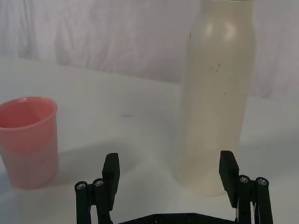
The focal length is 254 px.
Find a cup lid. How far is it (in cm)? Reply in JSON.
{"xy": [24, 141], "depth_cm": 24.4}
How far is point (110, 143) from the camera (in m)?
0.354
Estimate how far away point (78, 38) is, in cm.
67.4
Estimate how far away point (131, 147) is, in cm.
34.8
